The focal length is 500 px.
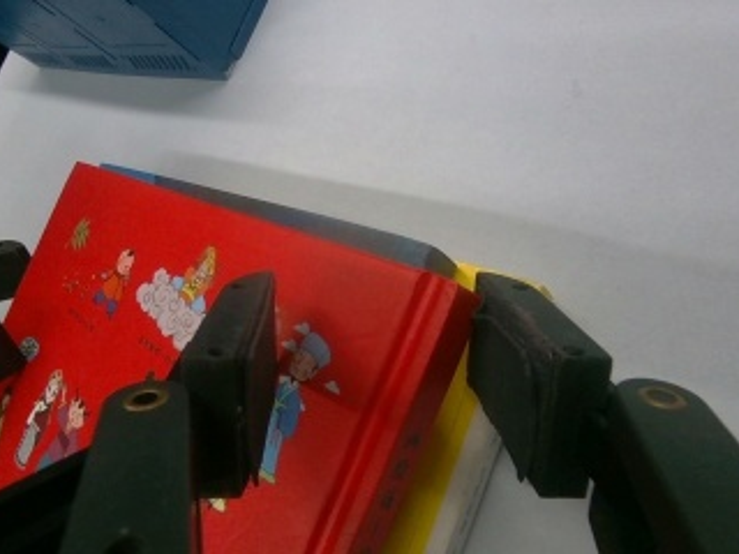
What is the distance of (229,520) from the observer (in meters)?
0.086

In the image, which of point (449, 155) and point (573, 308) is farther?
point (449, 155)

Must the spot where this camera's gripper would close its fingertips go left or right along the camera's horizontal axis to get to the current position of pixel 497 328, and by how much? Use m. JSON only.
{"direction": "right", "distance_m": 0.020}

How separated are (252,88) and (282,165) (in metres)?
0.050

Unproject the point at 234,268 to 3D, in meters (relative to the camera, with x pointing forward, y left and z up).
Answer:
(0.103, 0.028, 0.002)

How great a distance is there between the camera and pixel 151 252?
0.439ft

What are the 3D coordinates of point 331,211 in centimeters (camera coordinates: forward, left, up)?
(17.7, 1.4, 2.3)

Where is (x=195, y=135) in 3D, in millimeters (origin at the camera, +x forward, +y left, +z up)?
(234, 83, 68)

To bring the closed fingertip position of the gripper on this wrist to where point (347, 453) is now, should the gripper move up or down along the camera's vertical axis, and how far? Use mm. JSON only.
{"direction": "down", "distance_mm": 23}

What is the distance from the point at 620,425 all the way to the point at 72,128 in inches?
13.75

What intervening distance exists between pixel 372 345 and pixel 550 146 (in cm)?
8.8

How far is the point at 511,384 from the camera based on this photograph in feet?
0.247

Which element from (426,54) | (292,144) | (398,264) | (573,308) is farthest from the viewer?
(292,144)

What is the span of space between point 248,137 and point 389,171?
0.077 m

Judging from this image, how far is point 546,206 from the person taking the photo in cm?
13.9

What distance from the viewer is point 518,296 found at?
8.2 cm

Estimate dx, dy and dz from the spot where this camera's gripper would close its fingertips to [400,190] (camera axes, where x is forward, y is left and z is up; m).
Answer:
(0.052, -0.010, 0.035)

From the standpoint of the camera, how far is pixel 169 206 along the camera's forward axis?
13.5 cm

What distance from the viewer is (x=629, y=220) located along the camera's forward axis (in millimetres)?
128

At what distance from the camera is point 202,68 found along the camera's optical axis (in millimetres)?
228

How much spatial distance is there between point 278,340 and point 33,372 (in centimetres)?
12.3

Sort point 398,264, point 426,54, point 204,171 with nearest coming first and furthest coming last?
point 398,264, point 426,54, point 204,171

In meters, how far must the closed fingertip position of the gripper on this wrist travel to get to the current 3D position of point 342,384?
0.031

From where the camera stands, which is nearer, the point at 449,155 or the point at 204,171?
the point at 449,155

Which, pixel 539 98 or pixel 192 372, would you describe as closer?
pixel 192 372

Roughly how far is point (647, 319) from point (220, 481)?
10.1 cm

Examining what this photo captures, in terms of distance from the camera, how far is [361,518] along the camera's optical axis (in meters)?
0.086
